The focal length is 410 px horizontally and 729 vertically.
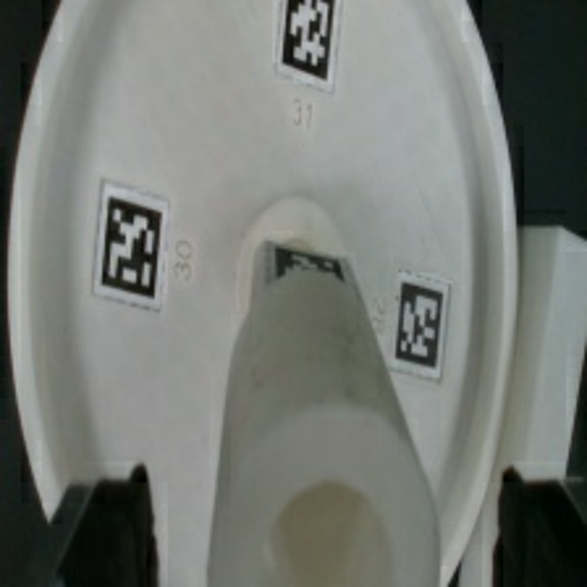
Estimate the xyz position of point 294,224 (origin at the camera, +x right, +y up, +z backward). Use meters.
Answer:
(-0.001, 0.015, -0.174)

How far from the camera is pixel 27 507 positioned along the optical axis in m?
0.164

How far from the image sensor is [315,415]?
0.068 meters

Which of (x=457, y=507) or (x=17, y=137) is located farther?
(x=457, y=507)

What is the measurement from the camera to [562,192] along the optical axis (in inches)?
8.01

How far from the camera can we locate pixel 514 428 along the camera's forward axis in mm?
181

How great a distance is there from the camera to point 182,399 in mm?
171

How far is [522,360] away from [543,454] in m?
0.023

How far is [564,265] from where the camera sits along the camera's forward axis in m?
0.176

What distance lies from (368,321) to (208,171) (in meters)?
0.092

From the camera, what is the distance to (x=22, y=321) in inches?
5.82

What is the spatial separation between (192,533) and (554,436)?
155 millimetres

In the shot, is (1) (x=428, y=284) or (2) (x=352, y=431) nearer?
(2) (x=352, y=431)

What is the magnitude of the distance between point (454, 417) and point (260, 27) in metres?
0.131

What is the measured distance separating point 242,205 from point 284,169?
0.065 ft

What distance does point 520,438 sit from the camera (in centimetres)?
17.9

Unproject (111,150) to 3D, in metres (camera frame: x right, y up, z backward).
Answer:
(-0.073, 0.030, -0.162)

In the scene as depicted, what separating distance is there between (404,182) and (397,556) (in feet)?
0.418

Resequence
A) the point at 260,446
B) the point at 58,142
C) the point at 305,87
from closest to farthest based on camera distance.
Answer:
the point at 260,446 < the point at 58,142 < the point at 305,87

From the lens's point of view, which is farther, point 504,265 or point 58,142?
point 504,265

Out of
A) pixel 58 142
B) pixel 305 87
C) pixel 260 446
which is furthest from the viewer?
pixel 305 87

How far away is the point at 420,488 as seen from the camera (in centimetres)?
7.3

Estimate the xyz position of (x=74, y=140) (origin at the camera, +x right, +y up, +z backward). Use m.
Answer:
(-0.085, 0.032, -0.158)
